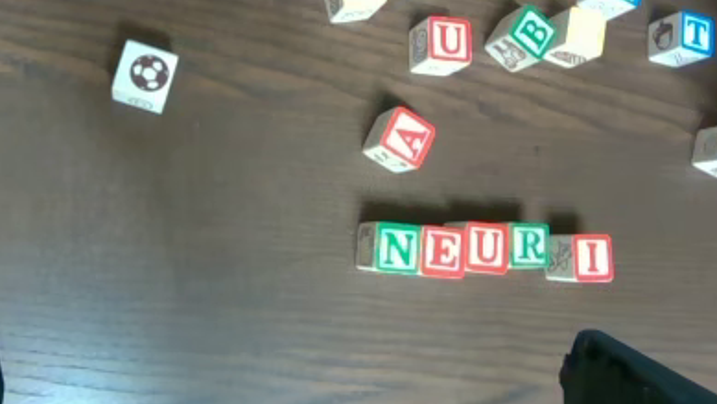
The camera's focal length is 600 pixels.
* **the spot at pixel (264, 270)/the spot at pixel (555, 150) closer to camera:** The spot at pixel (264, 270).
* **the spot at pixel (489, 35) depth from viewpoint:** 43.9 centimeters.
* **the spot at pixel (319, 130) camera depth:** 38.6 centimeters.
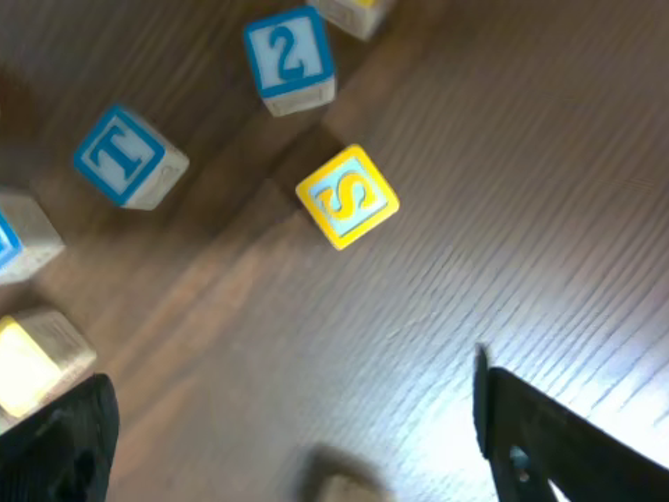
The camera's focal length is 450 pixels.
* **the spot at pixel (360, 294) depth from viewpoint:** 20.7 centimeters.
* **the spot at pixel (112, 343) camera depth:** 20.6 centimeters.
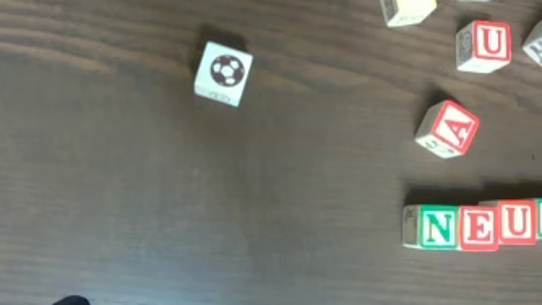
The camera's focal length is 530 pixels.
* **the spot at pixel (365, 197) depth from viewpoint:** 37.3 centimeters.
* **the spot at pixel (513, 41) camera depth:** 40.3 centimeters.
